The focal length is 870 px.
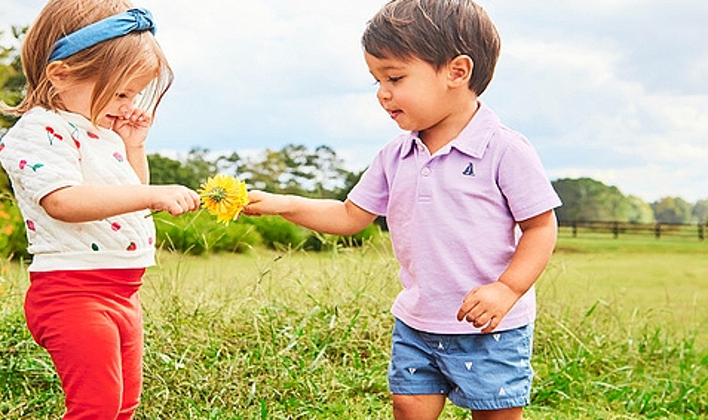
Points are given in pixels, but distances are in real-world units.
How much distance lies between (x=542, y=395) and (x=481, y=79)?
2.10 m

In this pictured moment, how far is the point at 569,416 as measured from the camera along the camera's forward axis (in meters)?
3.78

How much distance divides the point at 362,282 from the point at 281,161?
1.30 metres

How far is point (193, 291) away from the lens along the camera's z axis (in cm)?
463

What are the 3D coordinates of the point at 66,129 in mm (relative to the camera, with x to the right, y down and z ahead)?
(-725, -202, 2191)

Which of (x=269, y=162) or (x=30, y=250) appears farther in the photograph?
(x=269, y=162)

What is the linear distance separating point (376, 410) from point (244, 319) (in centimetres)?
98

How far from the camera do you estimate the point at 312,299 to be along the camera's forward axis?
175 inches

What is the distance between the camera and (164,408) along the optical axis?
3432 mm

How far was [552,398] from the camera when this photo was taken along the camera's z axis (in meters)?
4.05

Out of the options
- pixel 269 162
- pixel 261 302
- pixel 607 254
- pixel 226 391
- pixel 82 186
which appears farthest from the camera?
pixel 607 254

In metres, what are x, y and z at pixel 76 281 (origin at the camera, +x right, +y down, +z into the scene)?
(-0.70, 0.18, 2.18)

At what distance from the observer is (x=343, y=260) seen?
5.01 m

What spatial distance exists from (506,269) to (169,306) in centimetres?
242

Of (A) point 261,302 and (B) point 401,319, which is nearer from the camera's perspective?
(B) point 401,319

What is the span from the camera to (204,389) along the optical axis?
3.56 metres

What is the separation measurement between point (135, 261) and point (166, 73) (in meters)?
0.52

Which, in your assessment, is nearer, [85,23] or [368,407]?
[85,23]

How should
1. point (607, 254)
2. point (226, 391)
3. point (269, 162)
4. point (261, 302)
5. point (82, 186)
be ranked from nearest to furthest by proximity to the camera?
point (82, 186)
point (226, 391)
point (261, 302)
point (269, 162)
point (607, 254)

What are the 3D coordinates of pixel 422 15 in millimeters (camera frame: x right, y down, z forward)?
(176, -502, 2266)

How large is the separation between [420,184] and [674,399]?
2.41 m

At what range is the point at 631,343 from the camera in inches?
197

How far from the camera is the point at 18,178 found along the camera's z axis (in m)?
2.15
